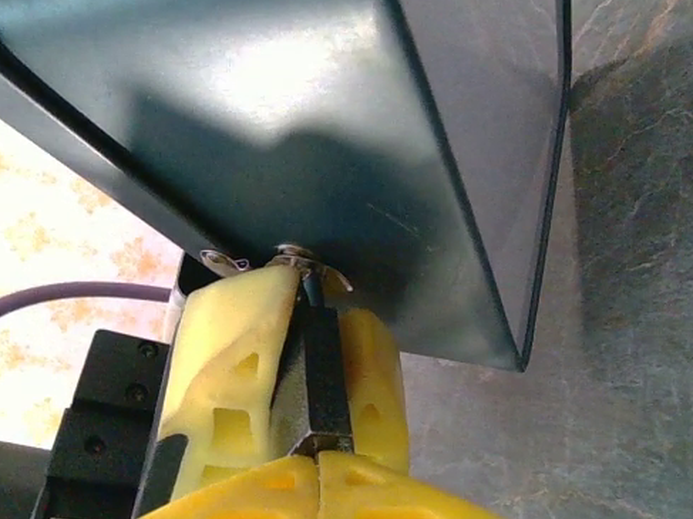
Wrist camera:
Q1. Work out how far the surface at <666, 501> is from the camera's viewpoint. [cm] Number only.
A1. 13.7

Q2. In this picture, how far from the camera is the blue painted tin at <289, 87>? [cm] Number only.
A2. 6.9

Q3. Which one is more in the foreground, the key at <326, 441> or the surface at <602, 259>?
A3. key at <326, 441>

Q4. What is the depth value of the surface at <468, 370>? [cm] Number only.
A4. 25.1

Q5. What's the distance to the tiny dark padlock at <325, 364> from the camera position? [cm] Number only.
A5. 9.6

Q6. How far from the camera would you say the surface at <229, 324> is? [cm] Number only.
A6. 10.6

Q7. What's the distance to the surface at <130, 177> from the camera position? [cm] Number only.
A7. 9.1

